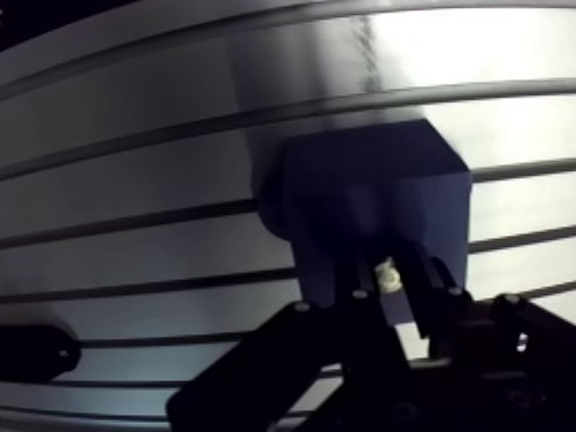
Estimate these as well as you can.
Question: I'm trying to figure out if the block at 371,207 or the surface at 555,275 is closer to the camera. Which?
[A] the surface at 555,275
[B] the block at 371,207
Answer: [B] the block at 371,207

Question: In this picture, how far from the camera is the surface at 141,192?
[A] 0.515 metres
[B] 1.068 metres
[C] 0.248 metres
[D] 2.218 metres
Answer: [C] 0.248 metres

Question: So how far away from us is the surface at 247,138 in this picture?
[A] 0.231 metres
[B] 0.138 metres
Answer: [A] 0.231 metres

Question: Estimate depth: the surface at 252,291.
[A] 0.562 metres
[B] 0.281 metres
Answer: [B] 0.281 metres

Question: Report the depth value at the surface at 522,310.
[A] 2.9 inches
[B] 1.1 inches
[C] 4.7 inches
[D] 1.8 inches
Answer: [C] 4.7 inches

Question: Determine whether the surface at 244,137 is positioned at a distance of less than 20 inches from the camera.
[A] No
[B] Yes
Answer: [B] Yes

